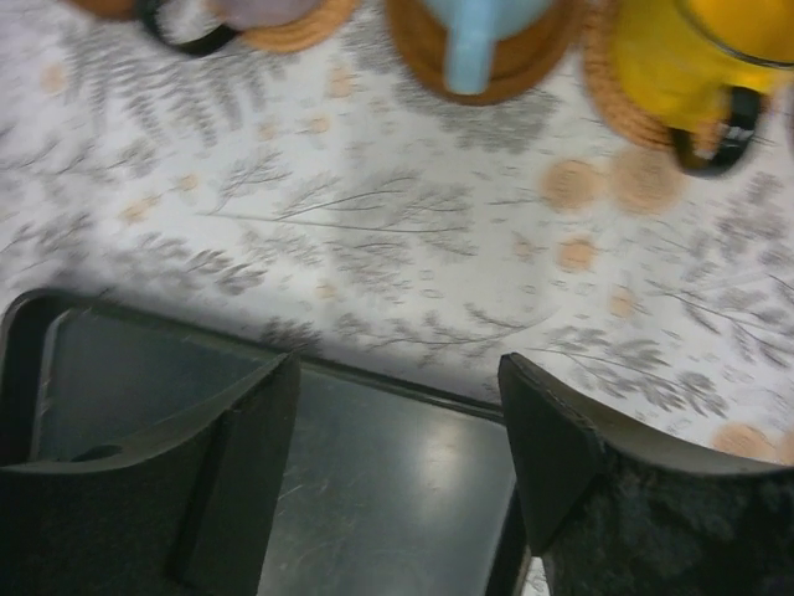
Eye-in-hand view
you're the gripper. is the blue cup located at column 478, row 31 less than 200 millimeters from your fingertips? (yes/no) Yes
